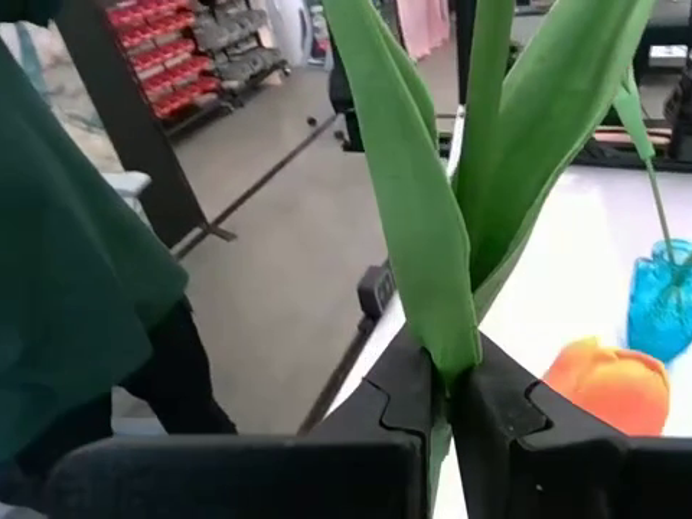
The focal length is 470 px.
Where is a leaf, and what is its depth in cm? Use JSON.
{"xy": [418, 209], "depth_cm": 7.8}
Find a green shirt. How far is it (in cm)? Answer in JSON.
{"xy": [56, 278], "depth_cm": 57.4}
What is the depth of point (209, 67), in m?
4.03
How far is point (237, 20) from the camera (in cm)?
424.2
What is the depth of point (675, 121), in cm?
76.2
